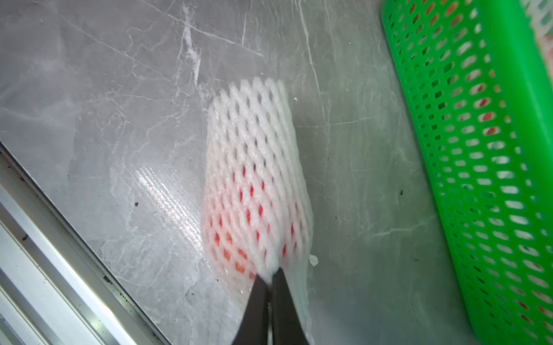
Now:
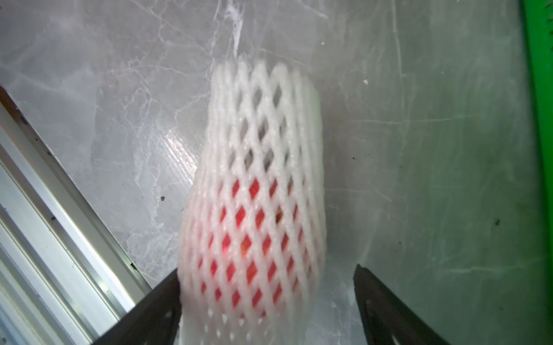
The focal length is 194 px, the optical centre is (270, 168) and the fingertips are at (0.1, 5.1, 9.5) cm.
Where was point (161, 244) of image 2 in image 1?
[135, 246]
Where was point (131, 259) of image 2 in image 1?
[106, 265]
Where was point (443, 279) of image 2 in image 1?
[372, 242]
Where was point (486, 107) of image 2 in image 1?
[379, 111]
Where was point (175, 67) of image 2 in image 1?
[147, 95]
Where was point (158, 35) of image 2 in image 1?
[131, 72]
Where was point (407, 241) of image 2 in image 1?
[341, 215]
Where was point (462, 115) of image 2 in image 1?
[365, 117]
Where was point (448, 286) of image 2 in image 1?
[377, 247]
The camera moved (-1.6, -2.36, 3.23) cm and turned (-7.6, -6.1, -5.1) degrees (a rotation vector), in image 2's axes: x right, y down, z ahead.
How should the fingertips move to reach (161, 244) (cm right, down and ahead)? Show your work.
Match in image 1: (135, 246)
Lens distortion: small
Corrected for the turn = (135, 246) rotated by (7.6, 6.1, 5.1) degrees = (163, 204)
Shift in y = 204 - 244 = -40 px
Pixels from centre = 204 - 168 = 36 px
Depth = (focal length * move down - pixels from centre * move ahead) / shift = (194 * (-2.36) - 36 * 3.23) / (-40) = (-457.84 - 116.28) / (-40) = -574.12 / (-40) = 14.4 cm
Right of the camera ≈ -8.2 cm
Down from the camera ≈ 5.2 cm
From the fingertips = (right, down, depth) - fingertips = (-8.2, 5.2, 14.4) - (0.1, 5.1, 9.5) = (-8.3, 0.1, 4.9) cm
Between the fingers? no
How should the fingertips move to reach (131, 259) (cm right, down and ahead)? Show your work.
Match in image 1: (106, 265)
Lens distortion: small
Corrected for the turn = (106, 265) rotated by (7.6, 6.1, 5.1) degrees = (139, 217)
Shift in y = 217 - 259 = -42 px
Pixels from centre = 217 - 168 = 49 px
Depth = (focal length * move down - pixels from centre * move ahead) / shift = (194 * (-2.36) - 49 * 3.23) / (-42) = (-457.84 - 158.27) / (-42) = -616.11 / (-42) = 14.7 cm
Right of the camera ≈ -10.6 cm
Down from the camera ≈ 6.4 cm
From the fingertips = (right, down, depth) - fingertips = (-10.6, 6.4, 14.7) - (0.1, 5.1, 9.5) = (-10.7, 1.3, 5.2) cm
Between the fingers? no
